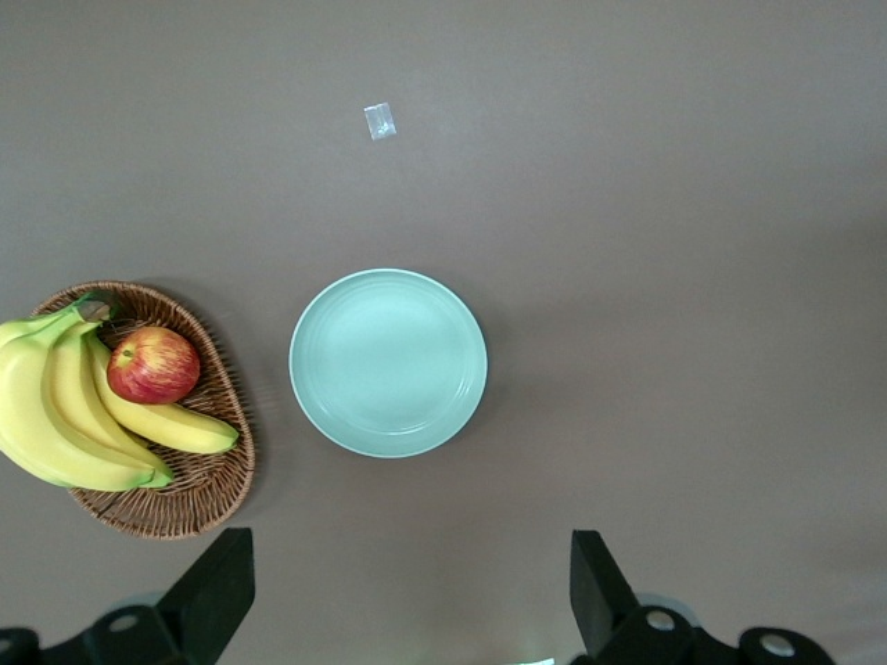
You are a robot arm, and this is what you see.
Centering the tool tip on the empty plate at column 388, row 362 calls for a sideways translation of 5 cm left.
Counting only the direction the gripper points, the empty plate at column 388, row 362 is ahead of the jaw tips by 39 cm.
